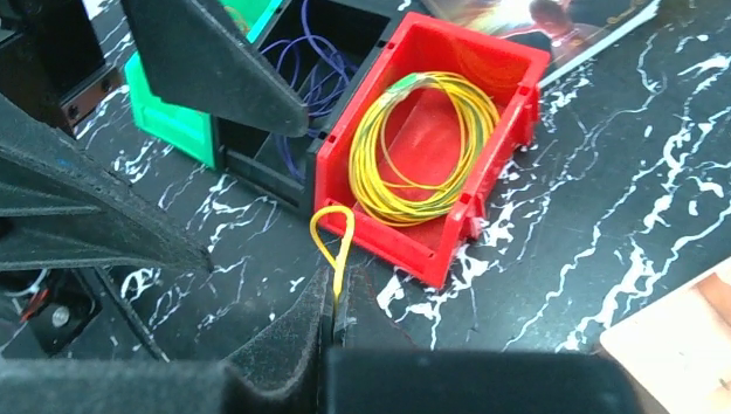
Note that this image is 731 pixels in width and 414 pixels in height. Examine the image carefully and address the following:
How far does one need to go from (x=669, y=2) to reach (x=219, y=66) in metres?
0.41

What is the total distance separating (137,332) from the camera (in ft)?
1.54

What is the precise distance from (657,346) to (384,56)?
285 mm

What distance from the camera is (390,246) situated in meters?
0.38

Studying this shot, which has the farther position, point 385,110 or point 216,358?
point 216,358

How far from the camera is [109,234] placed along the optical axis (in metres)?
0.16

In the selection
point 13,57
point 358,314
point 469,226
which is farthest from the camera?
point 469,226

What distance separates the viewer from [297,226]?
459mm

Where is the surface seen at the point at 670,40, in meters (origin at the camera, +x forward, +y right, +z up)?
(0.418, 0.252, 0.138)

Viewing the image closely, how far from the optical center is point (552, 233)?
38.8 cm

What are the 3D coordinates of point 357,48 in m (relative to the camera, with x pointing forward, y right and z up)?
(0.483, -0.008, 0.150)

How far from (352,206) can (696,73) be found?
0.963 ft

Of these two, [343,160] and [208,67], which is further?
[343,160]

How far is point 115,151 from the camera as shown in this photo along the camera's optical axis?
0.56 m

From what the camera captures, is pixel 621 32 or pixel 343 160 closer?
pixel 343 160

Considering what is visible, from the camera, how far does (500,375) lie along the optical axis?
0.03 metres

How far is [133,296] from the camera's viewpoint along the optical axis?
48.6cm

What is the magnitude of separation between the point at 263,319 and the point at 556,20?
364 millimetres

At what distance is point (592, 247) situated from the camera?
37.6 cm

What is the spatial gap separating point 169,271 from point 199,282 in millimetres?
37

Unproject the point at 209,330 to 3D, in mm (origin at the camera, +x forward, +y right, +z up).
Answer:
(447, -138, -110)

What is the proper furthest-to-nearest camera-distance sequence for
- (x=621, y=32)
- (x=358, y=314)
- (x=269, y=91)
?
(x=621, y=32)
(x=269, y=91)
(x=358, y=314)

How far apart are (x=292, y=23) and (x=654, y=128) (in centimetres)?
31.7
